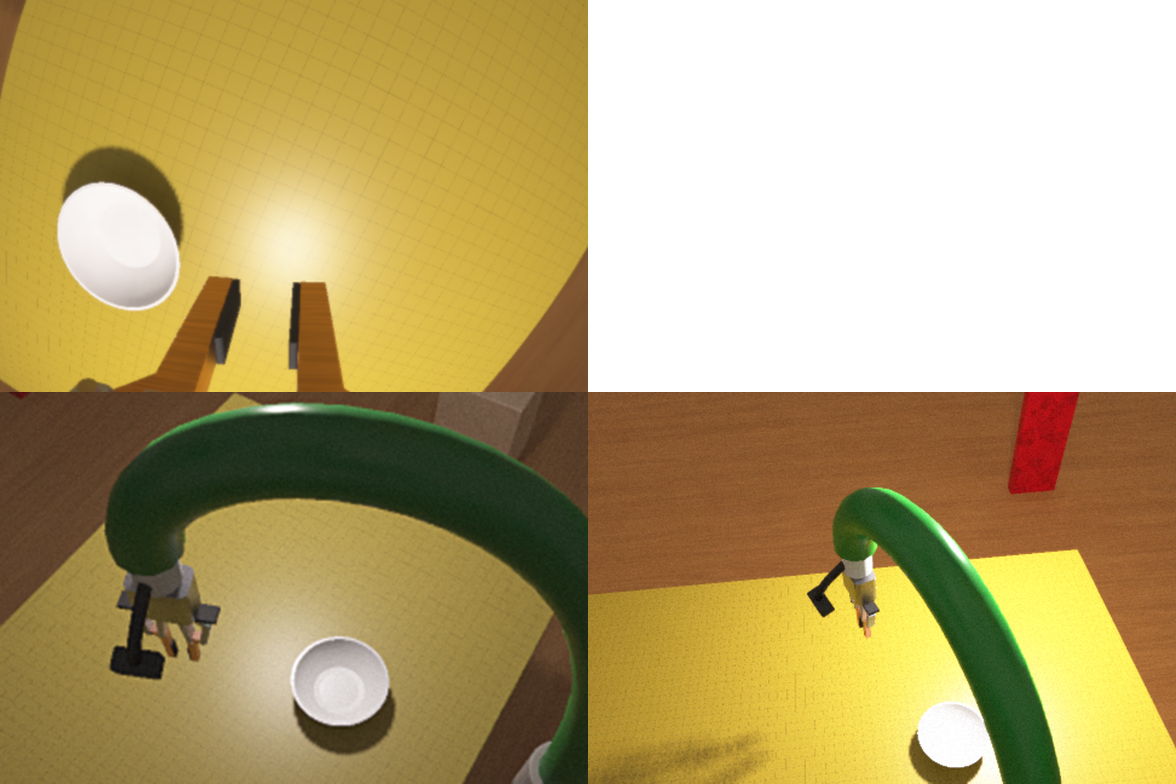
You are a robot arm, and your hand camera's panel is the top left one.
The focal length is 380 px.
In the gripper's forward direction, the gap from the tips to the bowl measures 23.2 cm.
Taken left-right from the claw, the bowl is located 18.8 cm to the left.
